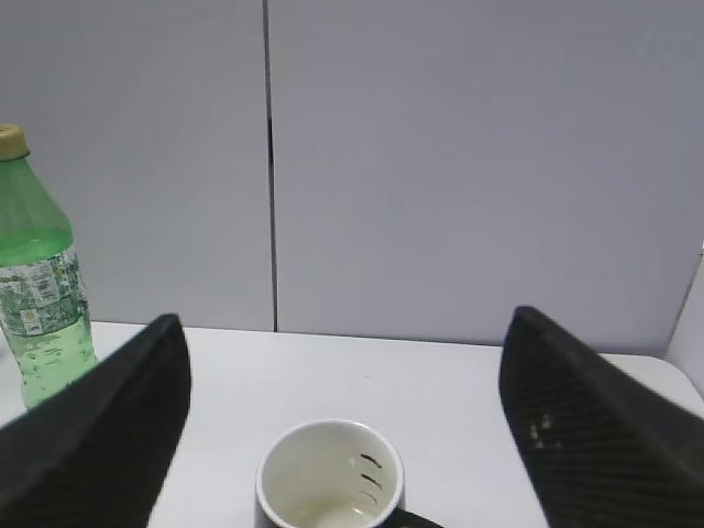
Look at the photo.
How far ahead of the fingertips, along the approach axis, is the bottle? No need to be exact. Reply in plain English. Answer: Projected onto the approach axis, the distance from the fingertips to the bottle comes to 22 cm.
what's the side-to-side gap from the fingers to the mug
No need to be exact. Reply in plain English. Answer: Taken left-right from the claw, the mug is located 1 cm left.
In which direction and by how much should the end effector translate sideways to align with the bottle? No need to be exact. Reply in plain English. Answer: The off-center distance of the bottle from the gripper centerline is 20 cm left.
